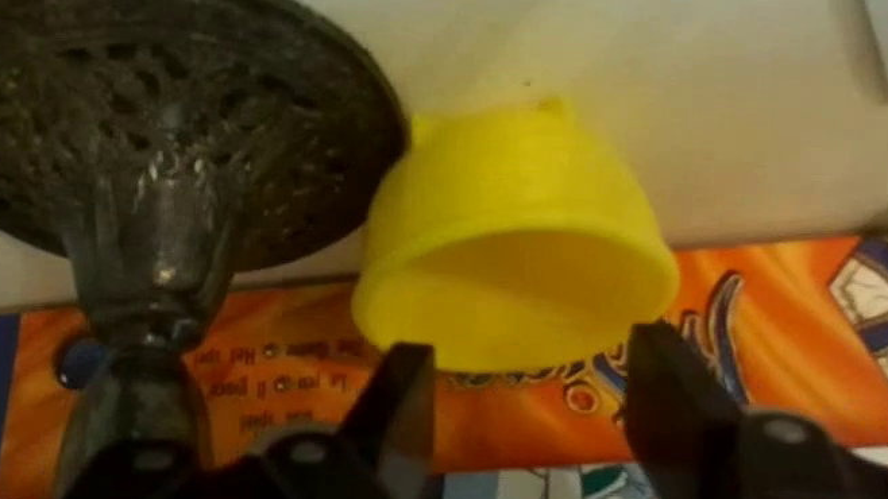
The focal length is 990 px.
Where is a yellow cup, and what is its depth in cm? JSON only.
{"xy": [517, 266], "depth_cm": 18.6}
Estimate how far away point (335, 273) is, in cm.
22.9
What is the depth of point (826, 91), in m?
0.180
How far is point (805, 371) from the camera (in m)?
0.205
